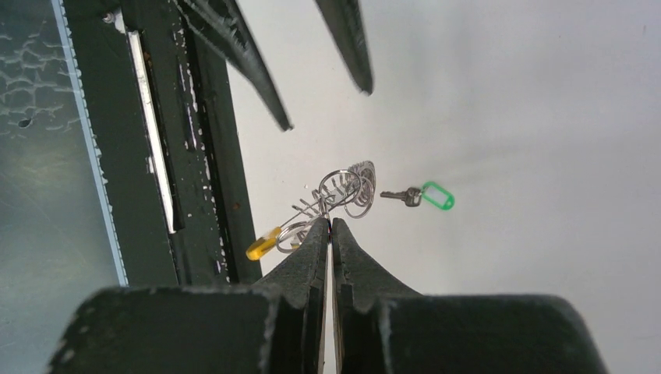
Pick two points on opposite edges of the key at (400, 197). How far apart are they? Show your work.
Actual span ≈ 5.1 cm
Endpoints: (380, 197), (420, 197)
Span in pixels = 420 - 380 = 40 px
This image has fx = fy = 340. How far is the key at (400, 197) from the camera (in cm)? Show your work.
Distance from the camera = focal length · actual span / span in pixels = 340 · 5.1 / 40 = 43.3 cm
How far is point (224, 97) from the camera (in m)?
0.393
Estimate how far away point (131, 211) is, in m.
0.387
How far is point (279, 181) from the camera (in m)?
0.404
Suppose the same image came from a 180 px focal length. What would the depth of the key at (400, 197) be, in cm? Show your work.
Distance from the camera = focal length · actual span / span in pixels = 180 · 5.1 / 40 = 22.9 cm
